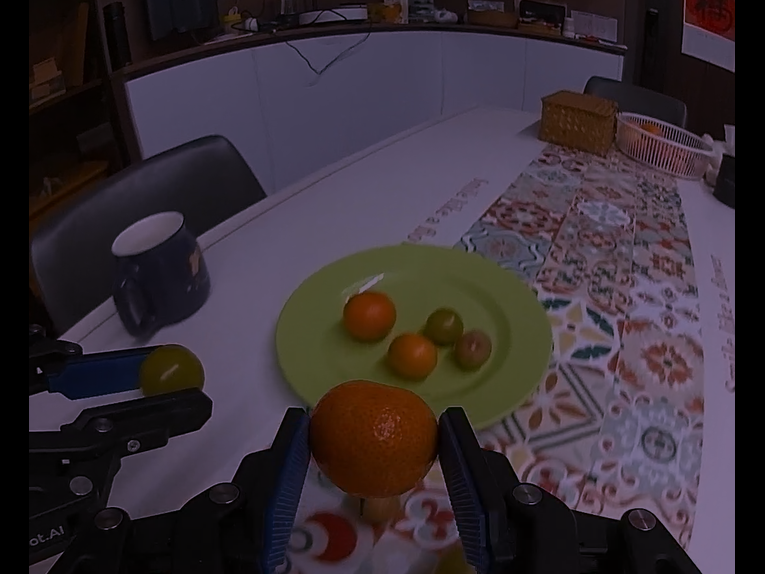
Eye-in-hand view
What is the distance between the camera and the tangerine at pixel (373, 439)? Approx. 10.1 centimetres
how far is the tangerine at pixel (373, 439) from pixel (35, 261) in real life Approx. 49.1 centimetres
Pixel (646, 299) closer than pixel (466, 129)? Yes
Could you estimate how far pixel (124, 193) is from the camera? Approx. 45.3 centimetres
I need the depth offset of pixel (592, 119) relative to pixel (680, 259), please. Approx. 27.8 centimetres
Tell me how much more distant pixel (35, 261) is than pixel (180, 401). Approx. 22.4 centimetres
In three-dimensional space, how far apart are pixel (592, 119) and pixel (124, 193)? Approx. 84.3 centimetres
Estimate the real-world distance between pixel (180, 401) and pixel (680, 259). Approx. 54.8 centimetres
